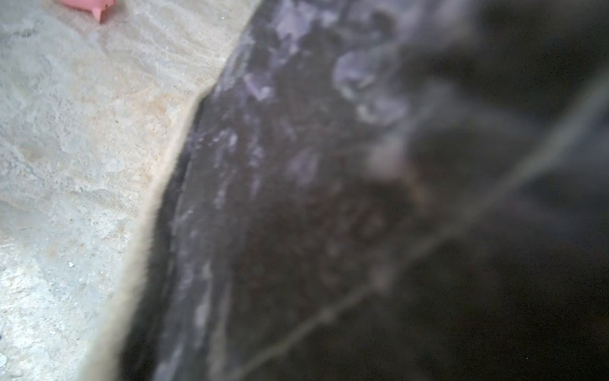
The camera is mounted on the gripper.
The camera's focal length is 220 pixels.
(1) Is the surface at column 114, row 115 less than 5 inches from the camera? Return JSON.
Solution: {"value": false}
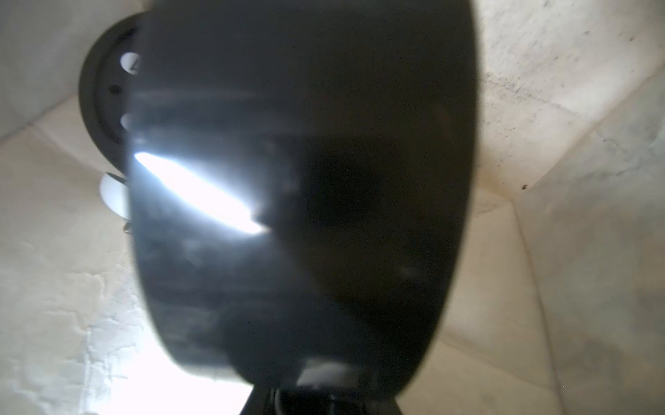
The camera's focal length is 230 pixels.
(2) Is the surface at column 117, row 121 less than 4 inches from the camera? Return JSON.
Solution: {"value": false}
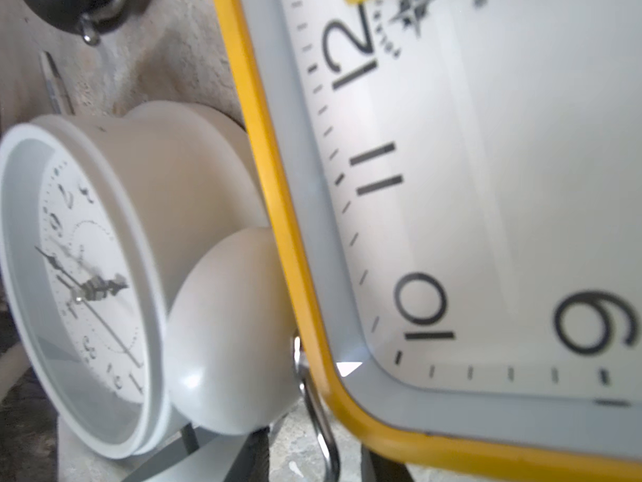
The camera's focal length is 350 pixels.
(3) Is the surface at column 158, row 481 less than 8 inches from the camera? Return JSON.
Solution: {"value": true}
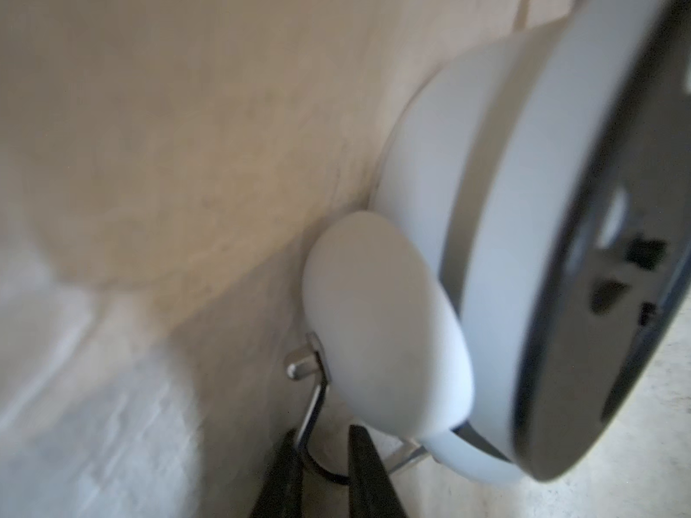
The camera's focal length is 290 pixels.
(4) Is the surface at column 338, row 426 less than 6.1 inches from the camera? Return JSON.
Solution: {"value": true}
